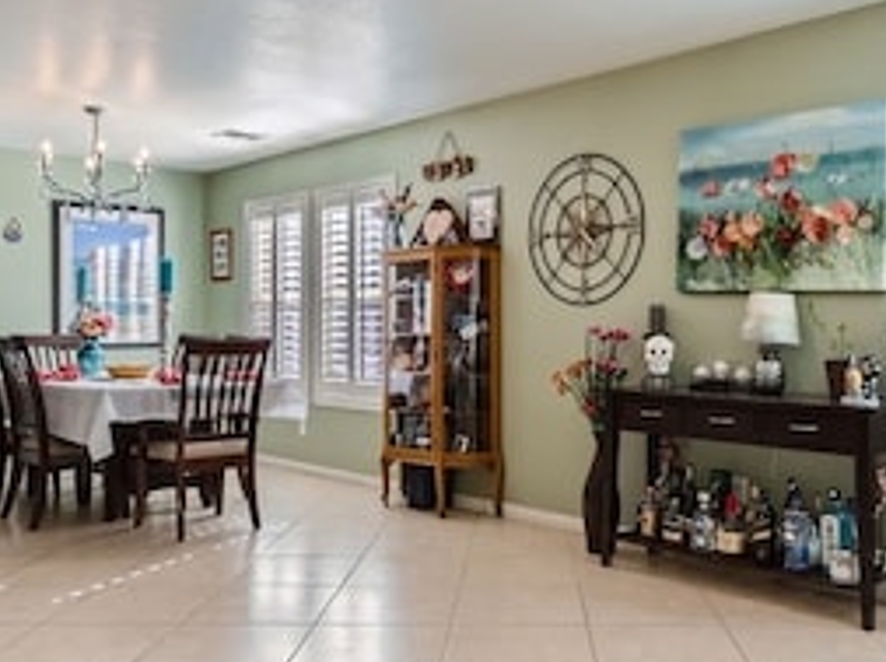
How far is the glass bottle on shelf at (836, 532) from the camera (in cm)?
370.5
